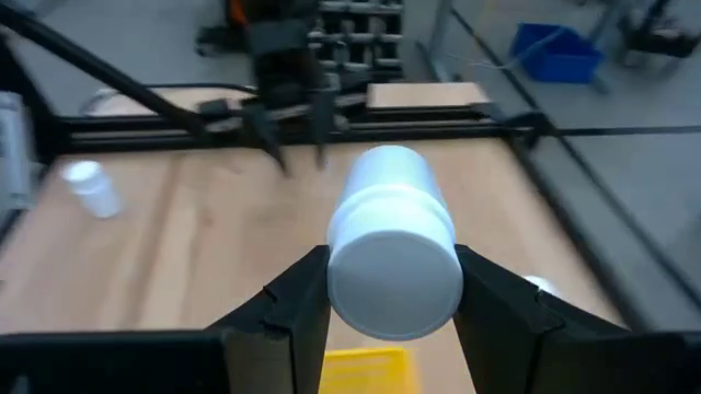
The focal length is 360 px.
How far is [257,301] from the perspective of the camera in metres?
0.068

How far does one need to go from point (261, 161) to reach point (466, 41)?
9.729 feet

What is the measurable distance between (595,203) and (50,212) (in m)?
2.046

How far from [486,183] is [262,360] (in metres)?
0.555

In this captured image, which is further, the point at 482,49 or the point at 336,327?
the point at 482,49

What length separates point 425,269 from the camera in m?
0.088

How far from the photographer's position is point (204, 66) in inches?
92.26

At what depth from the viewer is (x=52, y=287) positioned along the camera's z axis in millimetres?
393

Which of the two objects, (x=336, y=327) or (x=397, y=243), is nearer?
(x=397, y=243)

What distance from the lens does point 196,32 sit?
266.4 centimetres

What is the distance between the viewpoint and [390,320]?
94 mm

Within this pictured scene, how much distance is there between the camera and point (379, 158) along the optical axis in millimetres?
132

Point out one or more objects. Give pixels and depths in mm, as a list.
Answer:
- held bottle (391, 243): 87 mm

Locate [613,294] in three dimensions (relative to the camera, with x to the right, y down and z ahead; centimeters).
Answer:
(31.2, 11.6, 41.7)

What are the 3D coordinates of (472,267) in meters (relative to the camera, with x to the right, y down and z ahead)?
(0.029, 0.017, 0.087)

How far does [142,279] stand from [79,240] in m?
0.111

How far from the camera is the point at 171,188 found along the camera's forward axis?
1.657 feet

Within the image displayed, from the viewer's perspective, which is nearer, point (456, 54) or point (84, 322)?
point (84, 322)
